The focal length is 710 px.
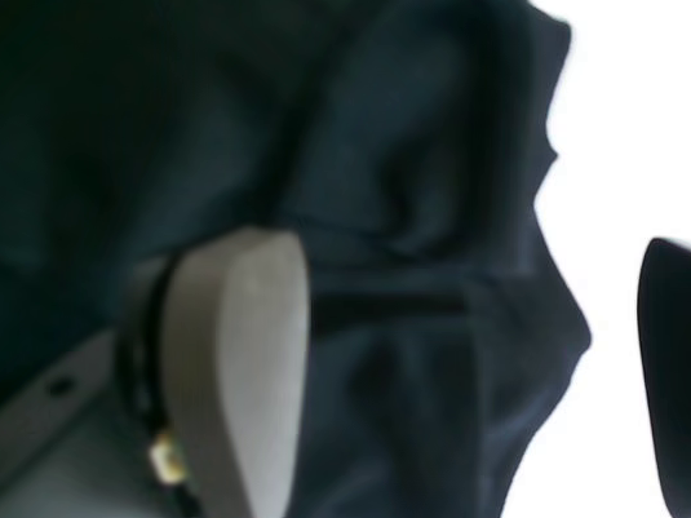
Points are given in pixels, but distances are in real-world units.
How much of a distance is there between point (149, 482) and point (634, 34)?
21.3cm

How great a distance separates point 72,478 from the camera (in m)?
0.078

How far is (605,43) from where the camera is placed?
0.227 meters

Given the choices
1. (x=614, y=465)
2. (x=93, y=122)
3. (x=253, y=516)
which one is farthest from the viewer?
(x=614, y=465)

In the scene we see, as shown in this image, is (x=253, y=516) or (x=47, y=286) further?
(x=47, y=286)

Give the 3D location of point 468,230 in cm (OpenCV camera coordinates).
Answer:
(3.3, -0.7, 18.7)

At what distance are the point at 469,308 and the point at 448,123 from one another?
0.049 m

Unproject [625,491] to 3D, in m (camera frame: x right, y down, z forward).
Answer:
(0.097, 0.081, 0.228)

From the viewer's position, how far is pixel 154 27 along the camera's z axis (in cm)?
15.7

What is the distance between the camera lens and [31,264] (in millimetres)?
160

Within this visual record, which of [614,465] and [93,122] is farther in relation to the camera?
[614,465]

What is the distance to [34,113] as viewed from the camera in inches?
6.30

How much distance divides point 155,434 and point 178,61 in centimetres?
9.1

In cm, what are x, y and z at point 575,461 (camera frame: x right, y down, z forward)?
(7.6, 6.7, 22.0)

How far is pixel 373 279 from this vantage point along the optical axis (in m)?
0.188

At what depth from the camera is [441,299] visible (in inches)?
7.49

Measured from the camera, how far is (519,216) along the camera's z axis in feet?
0.610

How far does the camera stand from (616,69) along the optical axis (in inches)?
9.00

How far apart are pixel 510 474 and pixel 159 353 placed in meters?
0.145

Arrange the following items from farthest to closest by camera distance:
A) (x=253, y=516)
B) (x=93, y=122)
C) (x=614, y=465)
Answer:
(x=614, y=465), (x=93, y=122), (x=253, y=516)

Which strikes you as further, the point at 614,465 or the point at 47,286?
the point at 614,465

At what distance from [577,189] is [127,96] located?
134 mm
